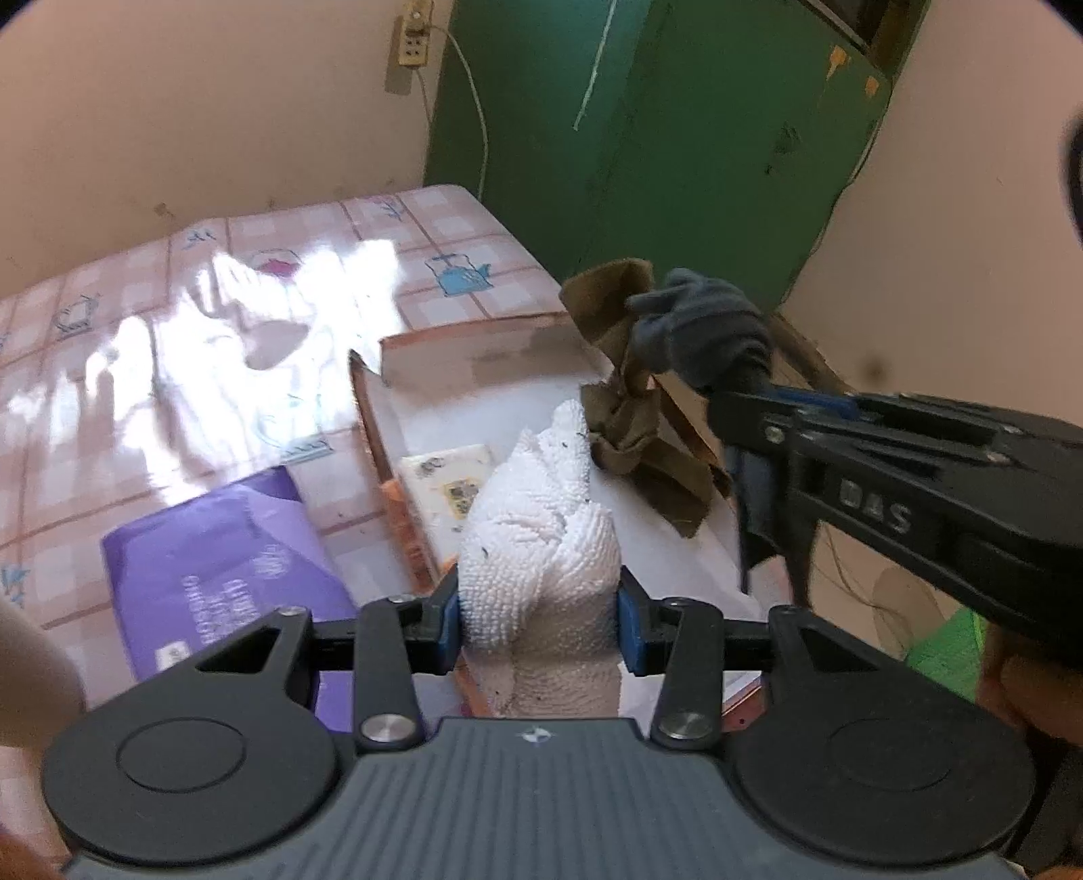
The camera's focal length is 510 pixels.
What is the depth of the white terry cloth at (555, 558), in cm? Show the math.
Physical span: about 4.3 cm
Endpoints: (457, 558), (622, 558)
Span in pixels = 622 - 457 = 165 px
Distance from the camera = focal length * physical span / span in pixels = 510 * 4.3 / 165 = 13.3 cm
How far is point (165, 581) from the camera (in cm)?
15.0
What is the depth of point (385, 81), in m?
0.841
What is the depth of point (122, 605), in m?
0.138
